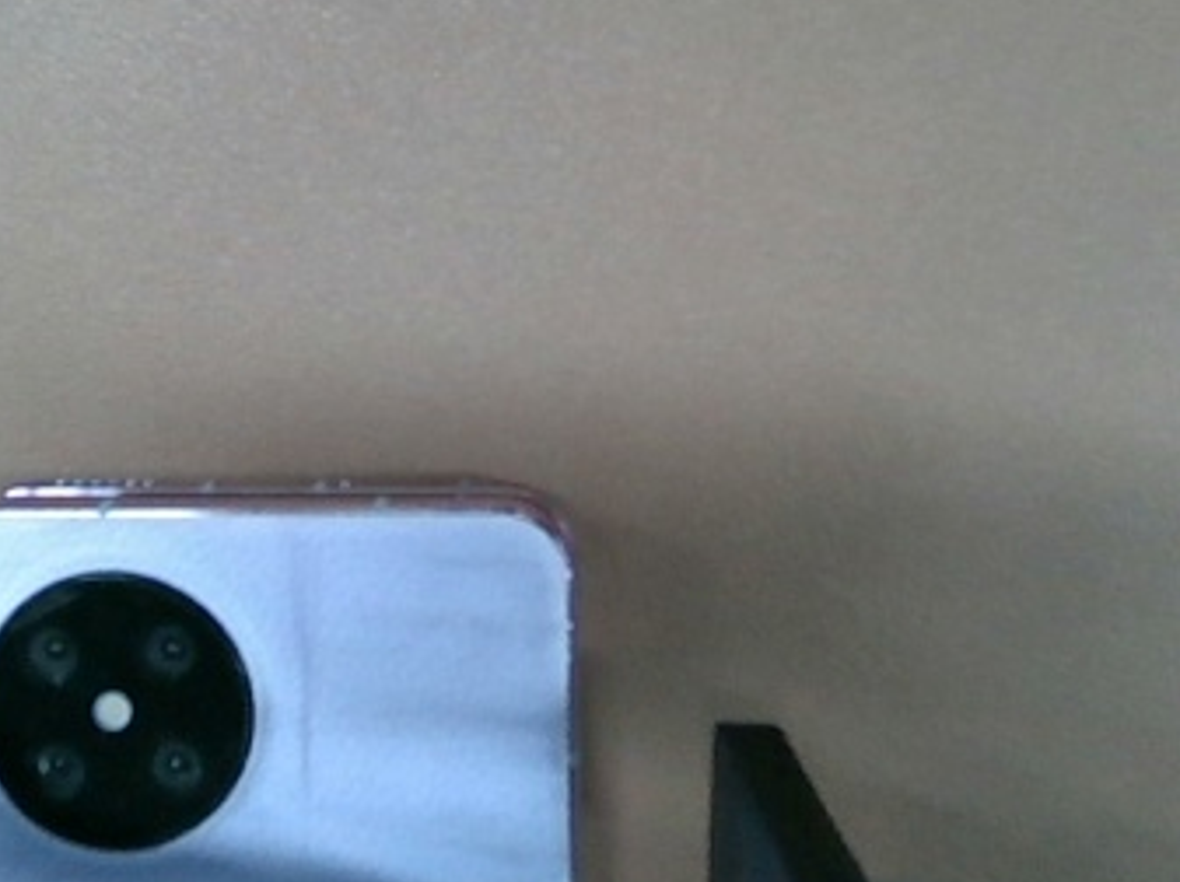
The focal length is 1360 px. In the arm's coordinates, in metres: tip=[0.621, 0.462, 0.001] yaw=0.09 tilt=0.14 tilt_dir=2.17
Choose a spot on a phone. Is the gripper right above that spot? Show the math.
Phone: at (260, 764)
Where the gripper would land: (325, 754)
Gap right in the image ≈ -0.007 m
Gap up in the image ≈ 0.002 m
Image right, in the arm's axes = (cos(yaw), sin(yaw)) = (cos(0.09), sin(0.09)) = (0.996, 0.090)
Image up, in the arm's axes = (-sin(yaw), cos(yaw)) = (-0.090, 0.996)
Move = gap right × image right + gap up × image up = -0.007 × (0.996, 0.090) + 0.002 × (-0.090, 0.996) = (-0.007, 0.001) m
Goal = tip + move = (0.621, 0.462) + (-0.007, 0.001) = (0.614, 0.463) m
Distance to move = √((-0.007)² + 0.001²) = 0.007 m
Lined up (within 0.02 m)? 0.007 < 0.02, so yes
